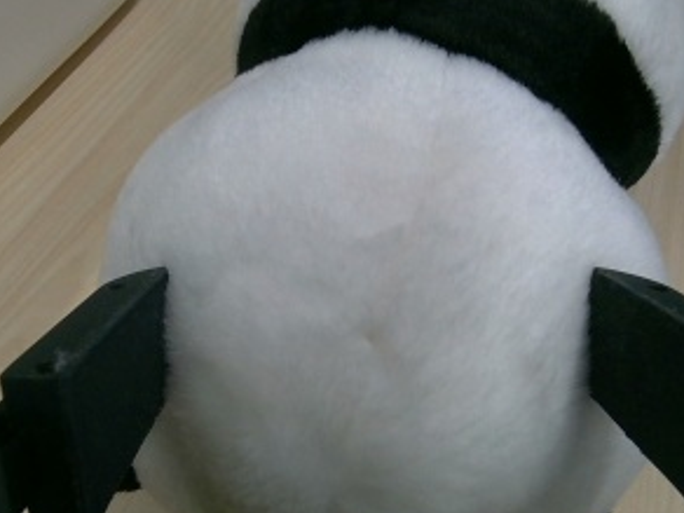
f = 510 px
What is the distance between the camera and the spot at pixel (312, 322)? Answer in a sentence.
From the viewpoint of this photo, the spot at pixel (312, 322) is 82 mm away.
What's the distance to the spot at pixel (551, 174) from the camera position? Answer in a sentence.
By my estimate, the spot at pixel (551, 174) is 86 mm from the camera.
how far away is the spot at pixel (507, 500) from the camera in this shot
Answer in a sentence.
From the viewpoint of this photo, the spot at pixel (507, 500) is 81 mm away.
